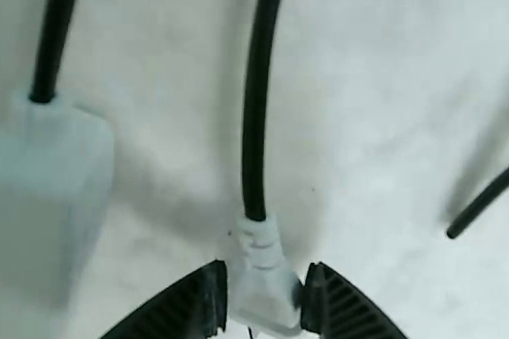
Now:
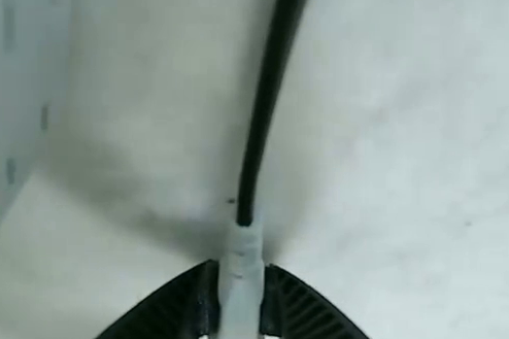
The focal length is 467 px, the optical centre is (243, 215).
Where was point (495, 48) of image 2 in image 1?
[355, 208]
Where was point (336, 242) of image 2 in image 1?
hidden
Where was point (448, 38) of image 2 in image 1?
[327, 204]
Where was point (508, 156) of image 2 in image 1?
[387, 265]
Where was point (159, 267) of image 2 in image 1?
out of view
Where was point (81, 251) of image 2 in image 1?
out of view
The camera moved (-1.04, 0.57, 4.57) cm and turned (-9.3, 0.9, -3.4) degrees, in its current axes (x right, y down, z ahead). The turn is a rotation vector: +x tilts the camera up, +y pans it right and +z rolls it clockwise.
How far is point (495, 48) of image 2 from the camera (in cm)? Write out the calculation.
In image 1: (355, 208)
Lens distortion: small
Corrected for the turn = (355, 208) rotated by (9.3, -0.9, 3.4) degrees = (351, 138)
Disparity in x = 351 - 495 = -144 px
Pixels from centre = 351 - 243 = 108 px
Depth = (focal length · move right - pixels from centre · move ahead) / disparity = (467 · (-1.04) - 108 · 4.57) / (-144) = (-485.68 - 493.56) / (-144) = -979.24 / (-144) = 6.8 cm
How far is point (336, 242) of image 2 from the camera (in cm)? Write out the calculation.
In image 1: hidden, so can't triangulate
Depth by eye ≈ 11.3 cm
